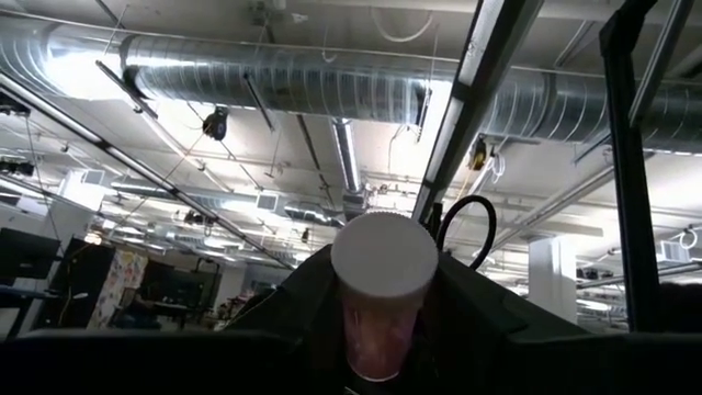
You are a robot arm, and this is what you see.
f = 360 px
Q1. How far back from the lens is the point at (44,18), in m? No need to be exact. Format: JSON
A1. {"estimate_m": 2.7}

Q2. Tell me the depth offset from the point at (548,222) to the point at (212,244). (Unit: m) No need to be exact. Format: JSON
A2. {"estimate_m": 1.2}

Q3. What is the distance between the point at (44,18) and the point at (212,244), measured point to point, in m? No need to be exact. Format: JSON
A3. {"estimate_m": 3.6}

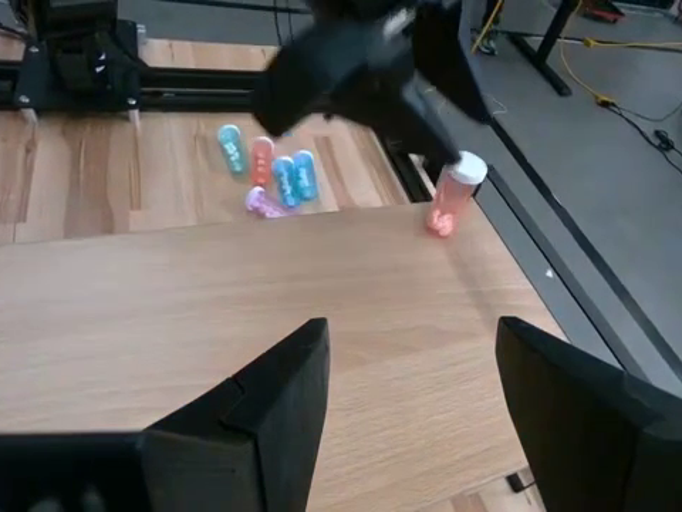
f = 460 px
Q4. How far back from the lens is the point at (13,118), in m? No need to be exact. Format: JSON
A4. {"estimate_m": 0.5}

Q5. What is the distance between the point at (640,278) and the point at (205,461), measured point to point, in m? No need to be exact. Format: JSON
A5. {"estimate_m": 2.2}

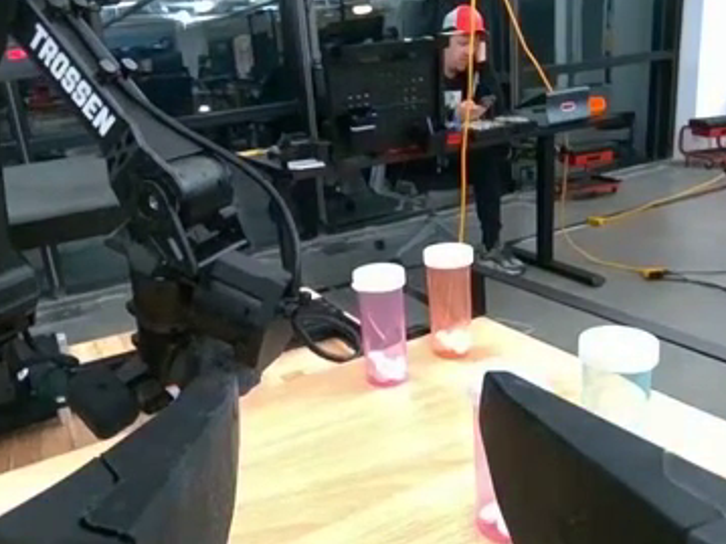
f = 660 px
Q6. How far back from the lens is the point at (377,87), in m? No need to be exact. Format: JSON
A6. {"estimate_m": 2.3}

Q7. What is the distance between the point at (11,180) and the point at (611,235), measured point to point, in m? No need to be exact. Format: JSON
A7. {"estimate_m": 3.2}

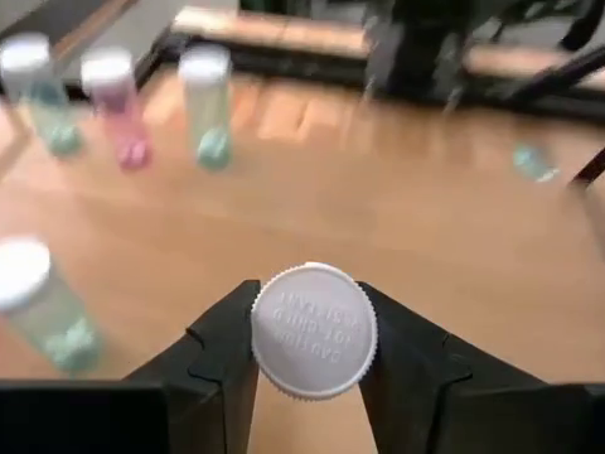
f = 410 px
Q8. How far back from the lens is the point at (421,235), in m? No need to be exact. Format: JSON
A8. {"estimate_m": 0.2}

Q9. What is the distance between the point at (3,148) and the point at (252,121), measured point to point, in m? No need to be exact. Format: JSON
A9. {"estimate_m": 0.3}

